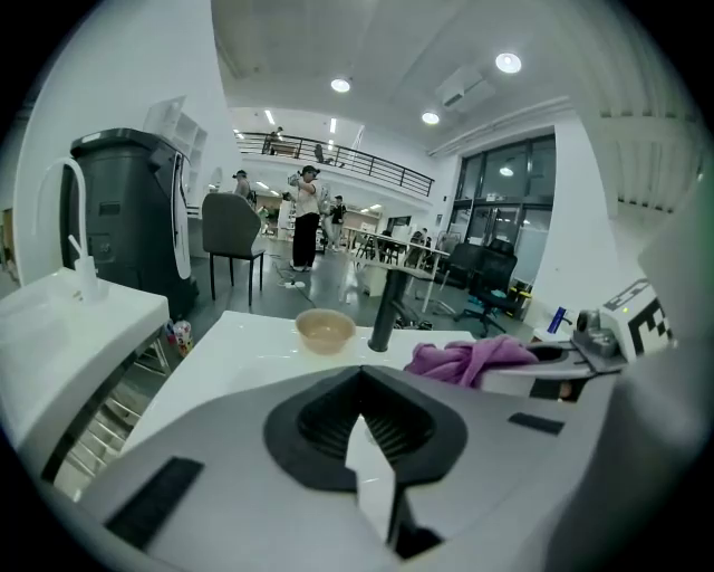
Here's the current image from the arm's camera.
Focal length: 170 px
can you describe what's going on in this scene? it's a fisheye view of a big indoor workspace with white walls, desks, chairs and a few people in the background. up close there's a white table with a bowl and some purple fabric on it, with a grey and black gripper in front. a sink and a large dark bin are over on the left.
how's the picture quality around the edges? distorted, with dark corners
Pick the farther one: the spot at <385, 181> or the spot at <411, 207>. the spot at <411, 207>
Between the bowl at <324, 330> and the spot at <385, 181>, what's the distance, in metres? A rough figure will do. Approximately 5.6 metres.
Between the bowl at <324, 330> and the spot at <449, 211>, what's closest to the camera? Looks like the bowl at <324, 330>.
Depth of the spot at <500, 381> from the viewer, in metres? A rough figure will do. Maybe 0.1 metres.
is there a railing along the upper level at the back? yes, a dark railing runs along the upper level.
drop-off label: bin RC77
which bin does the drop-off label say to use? the label says bin RC77.
